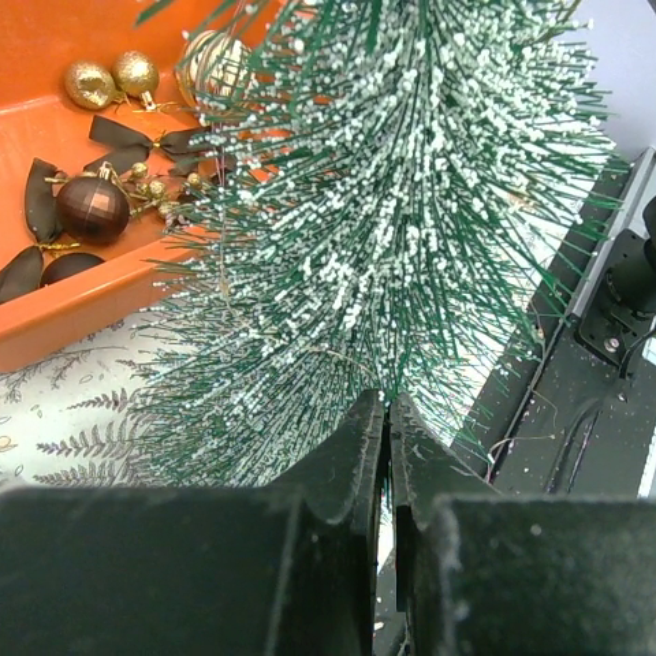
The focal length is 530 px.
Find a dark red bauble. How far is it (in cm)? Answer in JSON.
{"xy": [93, 205], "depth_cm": 37.4}
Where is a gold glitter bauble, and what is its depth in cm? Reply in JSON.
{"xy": [90, 88], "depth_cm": 44.1}
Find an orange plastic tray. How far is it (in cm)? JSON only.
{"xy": [14, 47], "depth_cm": 40.9}
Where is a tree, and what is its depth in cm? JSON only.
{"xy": [424, 137], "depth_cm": 11.3}
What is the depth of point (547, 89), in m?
0.114
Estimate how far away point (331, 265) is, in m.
0.129
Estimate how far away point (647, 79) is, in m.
0.712
